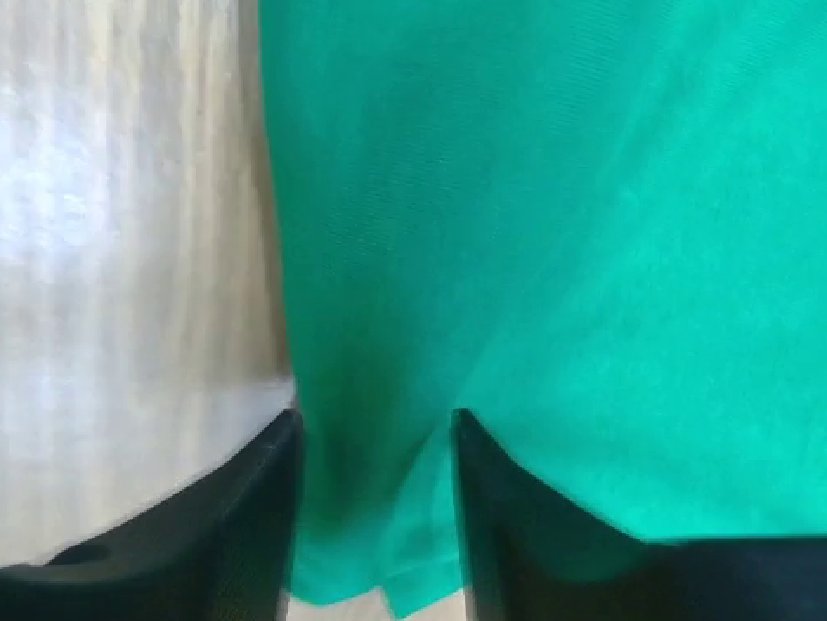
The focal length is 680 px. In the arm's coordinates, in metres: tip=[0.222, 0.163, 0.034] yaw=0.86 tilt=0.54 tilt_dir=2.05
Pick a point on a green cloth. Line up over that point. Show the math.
Green cloth: pixel (614, 167)
Where the gripper would land: (366, 404)
Error right in the picture ≈ 0.054 m
Error up in the picture ≈ 0.052 m
Picture right, in the arm's axes = (cos(yaw), sin(yaw)) = (cos(0.86), sin(0.86)) = (0.652, 0.758)
Picture up, in the arm's axes = (-sin(yaw), cos(yaw)) = (-0.758, 0.652)
Move = error right × picture right + error up × picture up = 0.054 × (0.652, 0.758) + 0.052 × (-0.758, 0.652) = (-0.004, 0.075) m
Target = tip + move = (0.222, 0.163) + (-0.004, 0.075) = (0.218, 0.238) m
Length of the move = √((-0.004)² + 0.075²) = 0.075 m
Lined up already (within 0.02 m)? 0.075 ≥ 0.02, so no
